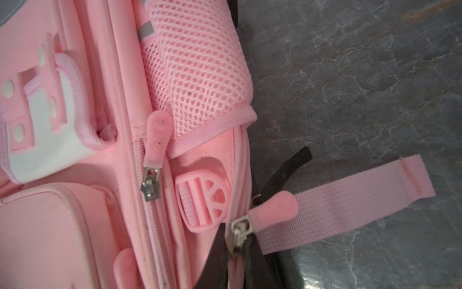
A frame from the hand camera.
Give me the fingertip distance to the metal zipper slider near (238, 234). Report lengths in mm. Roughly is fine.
Roughly 18 millimetres
